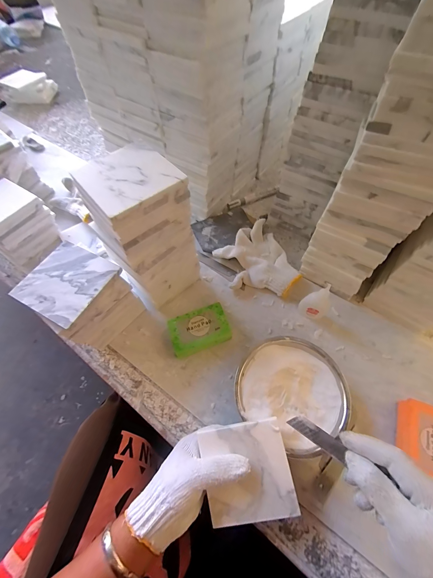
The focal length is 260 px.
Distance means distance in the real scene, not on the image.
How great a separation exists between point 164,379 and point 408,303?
40.2 centimetres

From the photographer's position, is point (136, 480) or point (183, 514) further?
point (136, 480)

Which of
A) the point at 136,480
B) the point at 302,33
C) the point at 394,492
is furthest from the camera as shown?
the point at 302,33

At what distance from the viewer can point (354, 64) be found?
317 mm

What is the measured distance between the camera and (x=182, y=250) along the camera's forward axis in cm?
38.3

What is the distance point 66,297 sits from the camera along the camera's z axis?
1.054 feet

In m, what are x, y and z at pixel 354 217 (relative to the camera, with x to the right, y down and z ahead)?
(0.179, -0.093, 0.330)

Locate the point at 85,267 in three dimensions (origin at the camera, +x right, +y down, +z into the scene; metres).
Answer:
(-0.177, -0.028, 0.343)

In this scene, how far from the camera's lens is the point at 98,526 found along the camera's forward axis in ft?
0.995

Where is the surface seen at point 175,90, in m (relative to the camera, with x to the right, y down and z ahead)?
(-0.061, -0.298, 0.384)

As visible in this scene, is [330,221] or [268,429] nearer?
[268,429]

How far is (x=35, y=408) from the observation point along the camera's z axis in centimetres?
114.1

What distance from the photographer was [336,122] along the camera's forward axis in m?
0.364

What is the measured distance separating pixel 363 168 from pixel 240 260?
0.809 ft

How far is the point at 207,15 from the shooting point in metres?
0.295

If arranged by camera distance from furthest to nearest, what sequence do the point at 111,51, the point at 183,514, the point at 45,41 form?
1. the point at 45,41
2. the point at 111,51
3. the point at 183,514

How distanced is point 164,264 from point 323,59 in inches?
13.35

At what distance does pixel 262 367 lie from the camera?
36.2 centimetres

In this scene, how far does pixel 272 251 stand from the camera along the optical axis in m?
0.495

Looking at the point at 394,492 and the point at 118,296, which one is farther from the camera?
the point at 118,296

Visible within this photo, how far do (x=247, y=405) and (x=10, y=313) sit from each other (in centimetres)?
157.5

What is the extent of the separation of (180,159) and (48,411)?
125.0 centimetres

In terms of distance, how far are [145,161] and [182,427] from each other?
1.186ft
